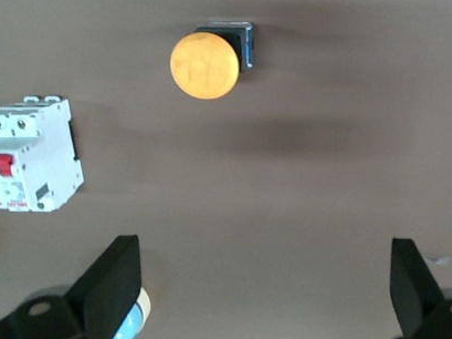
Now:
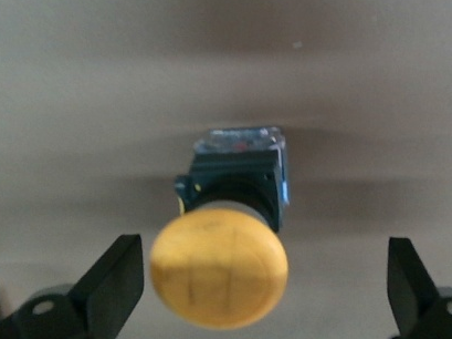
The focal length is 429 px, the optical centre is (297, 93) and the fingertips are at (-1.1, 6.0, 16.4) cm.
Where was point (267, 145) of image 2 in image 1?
[240, 26]
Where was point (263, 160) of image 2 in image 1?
[236, 29]
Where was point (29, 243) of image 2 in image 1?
[94, 88]
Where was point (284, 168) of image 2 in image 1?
[249, 43]
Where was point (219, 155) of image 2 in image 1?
[211, 27]
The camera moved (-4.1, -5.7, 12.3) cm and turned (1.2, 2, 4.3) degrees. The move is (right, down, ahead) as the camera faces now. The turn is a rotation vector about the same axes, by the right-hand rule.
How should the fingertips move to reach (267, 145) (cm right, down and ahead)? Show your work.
Same point in image 1: (240, 26)
Lens distortion: small
With the camera's turn undone = (240, 26) rotated by (-1.2, -2, -4.3) degrees = (220, 40)
Parallax in y = 40 - 145 = -105 px
Pixels from centre = 40 - 93 = -53 px
Depth = (focal length × move down - pixels from centre × move ahead) / parallax = (429 × (-5.7) - (-53) × 12.3) / (-105) = (-2445.3 - (-651.9)) / (-105) = -1793.4 / (-105) = 17.1 cm
Right of the camera = (x - centre x) × depth / focal length = (267 - 297) × 17.1 / 429 = -1.2 cm
Down from the camera = (y - centre y) × depth / focal length = (145 - 93) × 17.1 / 429 = 2.1 cm
Offset = (right, down, depth) - fingertips = (-1.2, 2.1, 17.1) - (-1.1, 6.0, 16.4) = (-0.1, -3.9, 0.7) cm
Between the fingers? no
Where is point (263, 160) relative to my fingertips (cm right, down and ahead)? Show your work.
Same point in image 1: (236, 29)
Lens distortion: small
With the camera's turn undone = (236, 29) rotated by (-1.2, -2, -4.3) degrees = (217, 43)
Parallax in y = 43 - 160 = -117 px
Pixels from centre = 43 - 93 = -50 px
Depth = (focal length × move down - pixels from centre × move ahead) / parallax = (429 × (-5.7) - (-50) × 12.3) / (-117) = (-2445.3 - (-615)) / (-117) = -1830.3 / (-117) = 15.6 cm
Right of the camera = (x - centre x) × depth / focal length = (263 - 297) × 15.6 / 429 = -1.2 cm
Down from the camera = (y - centre y) × depth / focal length = (160 - 93) × 15.6 / 429 = 2.4 cm
Offset = (right, down, depth) - fingertips = (-1.2, 2.4, 15.6) - (-1.1, 6.0, 16.4) = (-0.1, -3.6, -0.8) cm
Between the fingers? no
